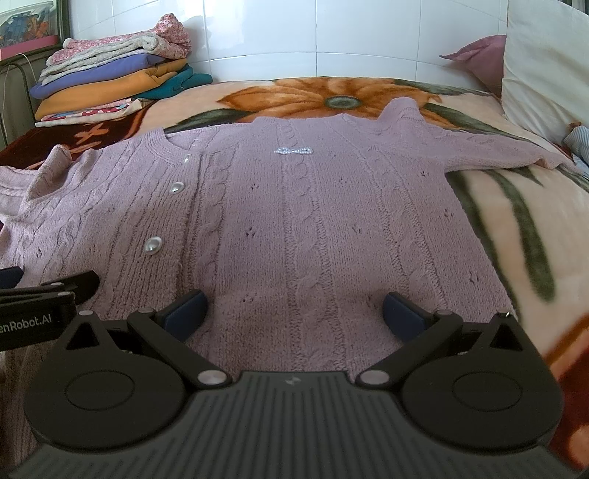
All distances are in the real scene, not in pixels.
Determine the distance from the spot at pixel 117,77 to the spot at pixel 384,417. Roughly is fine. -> 0.78 meters
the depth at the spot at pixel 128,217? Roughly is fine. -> 0.19 meters
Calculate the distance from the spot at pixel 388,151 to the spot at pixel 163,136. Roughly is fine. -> 0.31 meters
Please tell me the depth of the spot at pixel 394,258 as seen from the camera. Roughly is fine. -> 0.16 meters
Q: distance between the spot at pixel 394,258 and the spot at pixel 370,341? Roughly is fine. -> 0.06 meters
